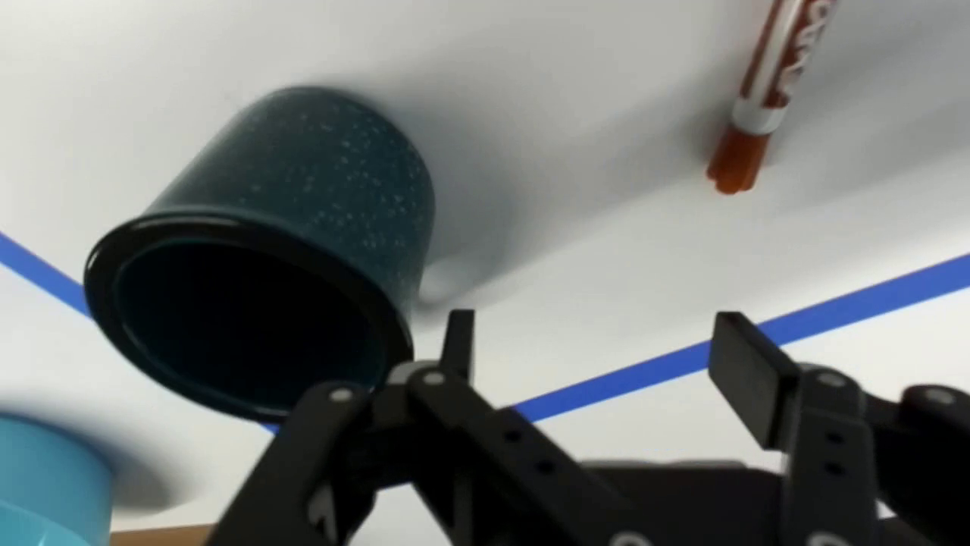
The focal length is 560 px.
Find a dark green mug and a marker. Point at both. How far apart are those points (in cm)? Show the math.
Dark green mug: at (251, 285), depth ≈ 23.1 cm
Marker: at (790, 23), depth ≈ 18.2 cm
Difference across the image ≈ 21.5 cm
Depth difference = 23.1 - 18.2 = 4.9 cm
Distance = sqrt(difference across the image^2 + depth difference^2) = sqrt(21.5^2 + 4.9^2) = 22.1 cm
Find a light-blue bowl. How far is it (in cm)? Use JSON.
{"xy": [55, 475], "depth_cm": 38.8}
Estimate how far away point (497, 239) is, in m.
0.261
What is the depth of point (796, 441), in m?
0.092
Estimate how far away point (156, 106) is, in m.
0.229
